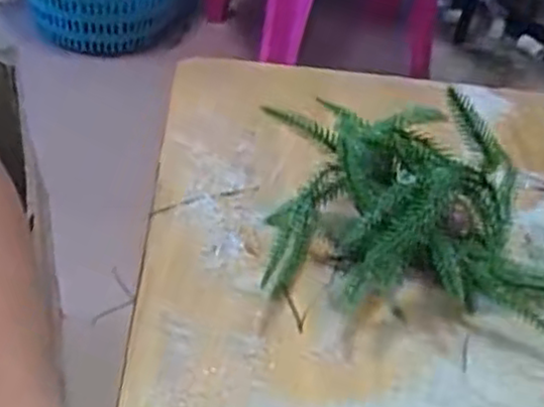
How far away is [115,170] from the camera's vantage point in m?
2.130

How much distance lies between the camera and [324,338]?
350 millimetres

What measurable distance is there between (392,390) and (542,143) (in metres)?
0.264

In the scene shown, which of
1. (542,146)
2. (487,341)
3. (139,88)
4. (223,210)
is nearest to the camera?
(487,341)

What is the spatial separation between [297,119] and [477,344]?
0.148 meters

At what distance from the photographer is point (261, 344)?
343 mm

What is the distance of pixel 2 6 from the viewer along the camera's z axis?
206.8cm

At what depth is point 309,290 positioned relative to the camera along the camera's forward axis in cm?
37.3

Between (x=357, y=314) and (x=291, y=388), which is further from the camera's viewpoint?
(x=357, y=314)

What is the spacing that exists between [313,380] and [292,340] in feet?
0.079

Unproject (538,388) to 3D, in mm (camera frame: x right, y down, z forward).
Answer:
(124, 87, 343)

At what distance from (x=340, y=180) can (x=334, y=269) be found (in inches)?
2.00

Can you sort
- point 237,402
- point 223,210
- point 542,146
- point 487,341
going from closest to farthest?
point 237,402 < point 487,341 < point 223,210 < point 542,146

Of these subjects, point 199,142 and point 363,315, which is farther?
point 199,142

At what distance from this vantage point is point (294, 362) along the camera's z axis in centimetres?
33.7

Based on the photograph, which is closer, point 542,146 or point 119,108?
point 542,146

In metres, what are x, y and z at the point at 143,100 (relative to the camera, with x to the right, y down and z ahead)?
(-0.360, -0.291, 2.002)

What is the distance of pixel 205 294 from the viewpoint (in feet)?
1.186

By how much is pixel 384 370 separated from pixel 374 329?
25mm

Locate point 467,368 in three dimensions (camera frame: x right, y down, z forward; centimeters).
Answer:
(9.3, 7.8, 34.6)

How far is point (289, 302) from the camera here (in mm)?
364

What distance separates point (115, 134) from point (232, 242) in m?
1.781

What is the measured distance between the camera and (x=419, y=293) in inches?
15.03
